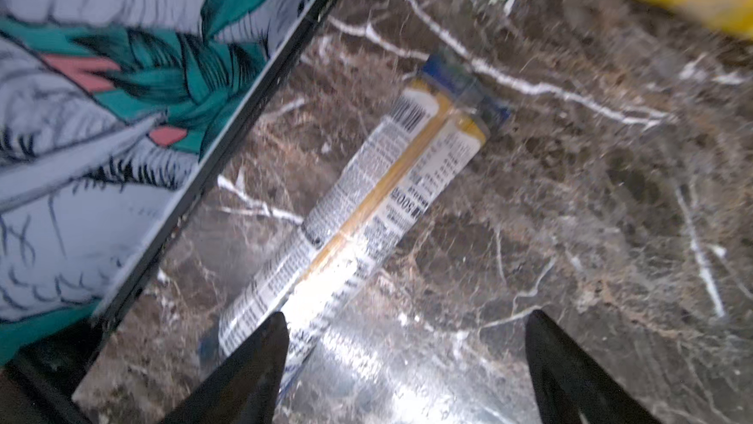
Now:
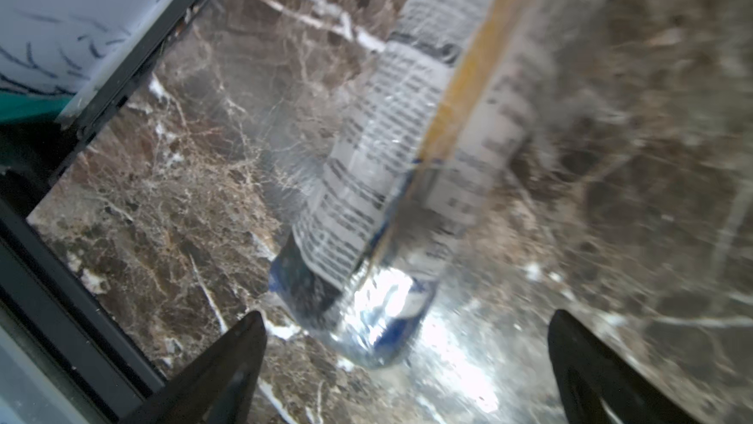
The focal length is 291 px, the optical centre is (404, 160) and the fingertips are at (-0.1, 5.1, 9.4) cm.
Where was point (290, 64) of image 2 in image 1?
[238, 238]
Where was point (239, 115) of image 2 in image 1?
[211, 277]
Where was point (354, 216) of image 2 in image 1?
[251, 317]
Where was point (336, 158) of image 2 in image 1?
[259, 285]
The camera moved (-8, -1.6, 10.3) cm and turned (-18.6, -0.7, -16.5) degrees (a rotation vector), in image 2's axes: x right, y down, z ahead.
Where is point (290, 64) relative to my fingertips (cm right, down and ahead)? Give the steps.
Same point in image 1: (238, 238)
Lens distortion: small
Corrected for the turn = (238, 238) rotated by (18.6, 0.7, 16.5) degrees = (242, 94)
Disparity in x = 242 - 290 = -48 px
Pixels from centre = 242 - 404 = -162 px
Depth = (focal length * move right - pixels from centre * move ahead) / disparity = (291 * (-8) - (-162) * 10.3) / (-48) = (-2328 - (-1668.6)) / (-48) = -659.4 / (-48) = 13.7 cm
Right of the camera ≈ -5.4 cm
Down from the camera ≈ -4.3 cm
Offset = (right, down, depth) - fingertips = (-5.4, -4.3, 13.7) - (-0.1, 5.1, 9.4) = (-5.3, -9.4, 4.3) cm
Between the fingers? no
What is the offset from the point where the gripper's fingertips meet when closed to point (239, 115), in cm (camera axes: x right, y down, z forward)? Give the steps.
Same point in image 1: (211, 277)
Lens distortion: small
Corrected for the turn = (211, 277) rotated by (18.6, 0.7, 16.5) degrees = (213, 123)
Disparity in x = 213 - 239 = -26 px
Pixels from centre = 213 - 404 = -191 px
Depth = (focal length * move right - pixels from centre * move ahead) / disparity = (291 * (-8) - (-191) * 10.3) / (-26) = (-2328 - (-1967.3)) / (-26) = -360.7 / (-26) = 13.9 cm
Right of the camera = (x - centre x) * depth / focal length = (239 - 404) * 13.9 / 291 = -7.9 cm
Down from the camera = (y - centre y) * depth / focal length = (115 - 160) * 13.9 / 291 = -2.1 cm
Offset = (right, down, depth) - fingertips = (-7.9, -2.1, 13.9) - (-0.1, 5.1, 9.4) = (-7.8, -7.2, 4.5) cm
Between the fingers? no
